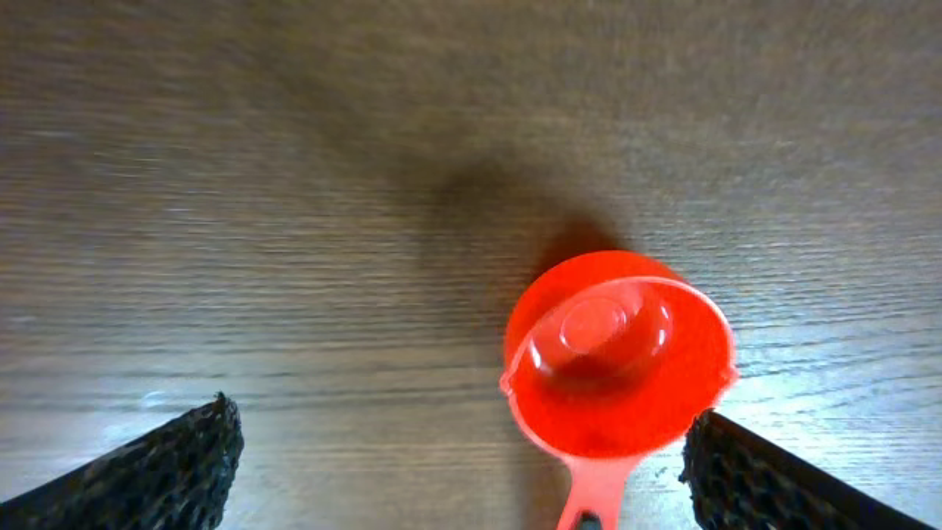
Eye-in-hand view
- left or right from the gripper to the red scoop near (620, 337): Right.
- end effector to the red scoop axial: 5.2 centimetres.
